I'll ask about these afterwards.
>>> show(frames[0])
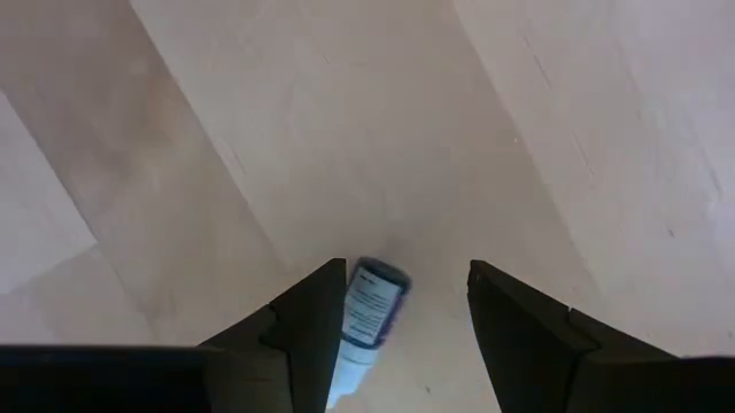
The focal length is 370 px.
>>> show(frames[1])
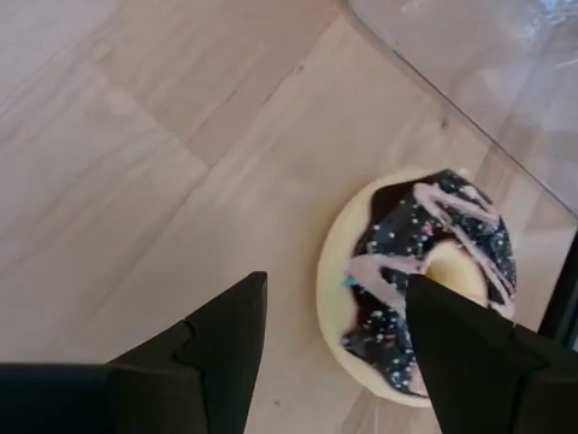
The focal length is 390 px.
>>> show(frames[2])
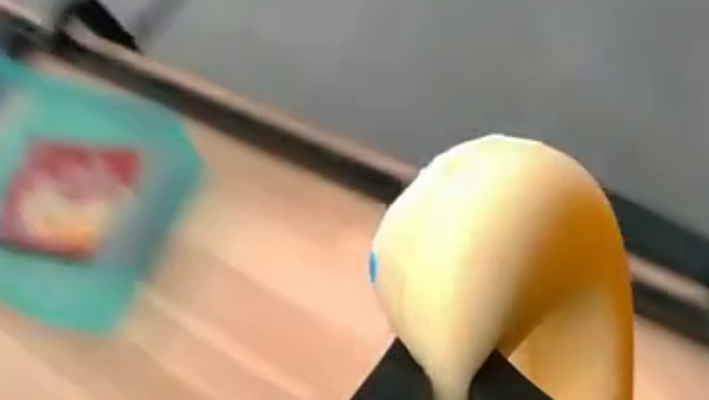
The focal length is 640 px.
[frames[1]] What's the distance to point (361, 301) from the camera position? 13.0 cm
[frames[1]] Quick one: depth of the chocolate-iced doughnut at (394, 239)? 13.6 cm
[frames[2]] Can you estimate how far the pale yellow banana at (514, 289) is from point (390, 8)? 176.2 cm
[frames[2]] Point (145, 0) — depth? 205.3 cm
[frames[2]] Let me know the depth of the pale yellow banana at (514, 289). 9.8 cm
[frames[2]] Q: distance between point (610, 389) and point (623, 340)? 1.1 cm
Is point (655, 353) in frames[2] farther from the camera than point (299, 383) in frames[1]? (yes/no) yes
